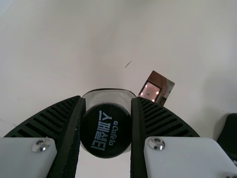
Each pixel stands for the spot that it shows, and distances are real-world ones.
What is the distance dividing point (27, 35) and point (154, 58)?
0.987 feet

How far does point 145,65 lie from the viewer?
334mm

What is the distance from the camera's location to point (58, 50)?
330 mm

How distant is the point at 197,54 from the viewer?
13.59 inches

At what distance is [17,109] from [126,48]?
27.2cm

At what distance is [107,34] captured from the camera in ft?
1.125

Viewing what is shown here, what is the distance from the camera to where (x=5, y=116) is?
0.980 ft

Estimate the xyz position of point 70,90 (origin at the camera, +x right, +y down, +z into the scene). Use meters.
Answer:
(-0.105, 0.008, 0.315)

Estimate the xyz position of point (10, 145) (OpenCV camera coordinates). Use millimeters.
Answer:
(-49, 27, 65)

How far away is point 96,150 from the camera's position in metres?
0.106

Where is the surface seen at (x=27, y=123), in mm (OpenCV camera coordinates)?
(-54, 21, 84)

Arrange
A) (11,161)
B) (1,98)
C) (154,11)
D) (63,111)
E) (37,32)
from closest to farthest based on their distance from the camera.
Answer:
1. (11,161)
2. (63,111)
3. (1,98)
4. (37,32)
5. (154,11)

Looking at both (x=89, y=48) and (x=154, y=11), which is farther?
(x=154, y=11)

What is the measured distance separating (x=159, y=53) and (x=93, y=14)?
18.6 centimetres

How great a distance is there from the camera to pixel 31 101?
0.307 m

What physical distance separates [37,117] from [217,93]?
0.368 metres

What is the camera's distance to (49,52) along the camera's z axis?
328mm

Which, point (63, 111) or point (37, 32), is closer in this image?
point (63, 111)

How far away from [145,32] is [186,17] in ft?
0.375

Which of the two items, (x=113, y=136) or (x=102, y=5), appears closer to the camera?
(x=113, y=136)

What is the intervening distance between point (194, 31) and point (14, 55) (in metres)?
0.429

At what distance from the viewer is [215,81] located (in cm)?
33.5

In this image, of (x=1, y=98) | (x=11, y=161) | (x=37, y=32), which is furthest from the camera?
(x=37, y=32)
